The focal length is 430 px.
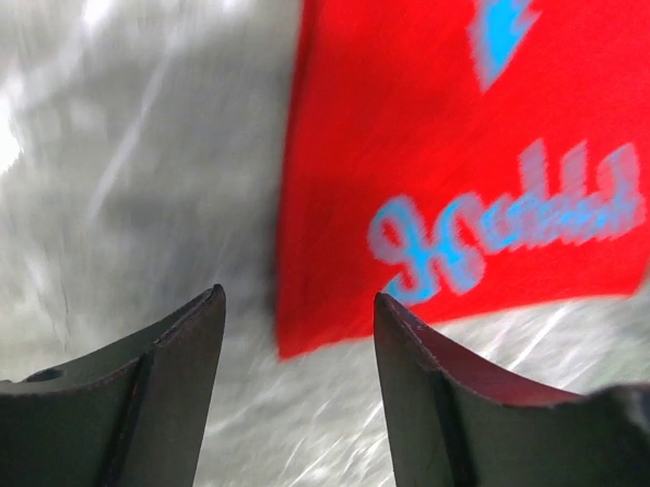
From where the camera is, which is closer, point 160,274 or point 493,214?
point 160,274

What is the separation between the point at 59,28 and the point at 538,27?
15.6cm

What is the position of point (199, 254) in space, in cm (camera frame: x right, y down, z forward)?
(-4.3, 0.4, 14.6)

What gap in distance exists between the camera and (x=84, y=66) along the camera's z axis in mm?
109

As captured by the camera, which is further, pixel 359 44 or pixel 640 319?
pixel 640 319

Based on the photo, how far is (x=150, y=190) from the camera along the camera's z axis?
130 mm

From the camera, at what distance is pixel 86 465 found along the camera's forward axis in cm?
6.3

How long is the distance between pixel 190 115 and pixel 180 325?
0.062 meters

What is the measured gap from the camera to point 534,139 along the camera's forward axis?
0.182 m

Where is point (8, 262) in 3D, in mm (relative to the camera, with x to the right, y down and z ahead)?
(-92, 6, 121)

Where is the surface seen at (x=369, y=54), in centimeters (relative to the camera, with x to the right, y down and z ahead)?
(1.4, -6.1, 13.7)

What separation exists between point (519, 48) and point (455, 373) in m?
0.133

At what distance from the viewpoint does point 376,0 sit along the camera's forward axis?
131mm

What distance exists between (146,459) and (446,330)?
17.2cm

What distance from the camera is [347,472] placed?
24.5 cm

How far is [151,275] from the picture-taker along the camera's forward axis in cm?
14.2

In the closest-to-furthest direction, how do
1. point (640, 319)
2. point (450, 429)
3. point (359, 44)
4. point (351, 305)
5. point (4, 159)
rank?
point (450, 429)
point (4, 159)
point (359, 44)
point (351, 305)
point (640, 319)

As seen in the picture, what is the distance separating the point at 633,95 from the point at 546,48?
0.211ft

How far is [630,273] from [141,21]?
30.1 cm

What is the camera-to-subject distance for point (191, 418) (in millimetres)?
112

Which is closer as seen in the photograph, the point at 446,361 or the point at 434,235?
the point at 446,361

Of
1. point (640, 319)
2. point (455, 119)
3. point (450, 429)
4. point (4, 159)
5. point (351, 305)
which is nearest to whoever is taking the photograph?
point (450, 429)

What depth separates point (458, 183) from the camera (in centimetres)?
17.5
